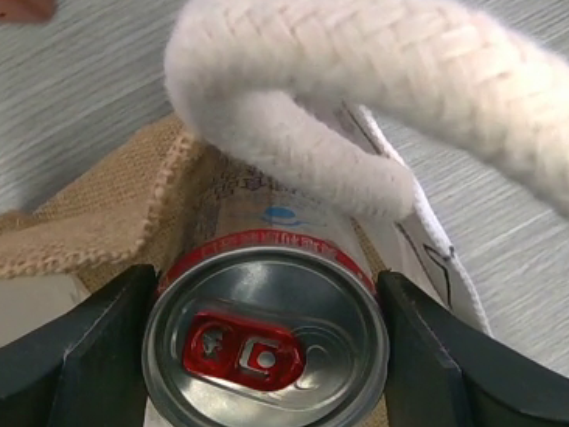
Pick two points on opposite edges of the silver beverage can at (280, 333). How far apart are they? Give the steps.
Real size ≈ 5.0 cm
Edges: (165, 276), (383, 385)
Size in pixels = √((383 - 165)² + (385 - 276)²) = 244 px
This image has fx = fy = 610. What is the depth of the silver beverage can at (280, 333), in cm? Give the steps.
Distance from the camera = focal length × real size / size in pixels = 610 × 5.0 / 244 = 12.5 cm
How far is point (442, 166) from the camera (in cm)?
27.4
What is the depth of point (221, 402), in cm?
12.4
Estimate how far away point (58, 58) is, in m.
0.255
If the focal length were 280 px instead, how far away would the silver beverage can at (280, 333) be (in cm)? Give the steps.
Distance from the camera = focal length × real size / size in pixels = 280 × 5.0 / 244 = 5.7 cm
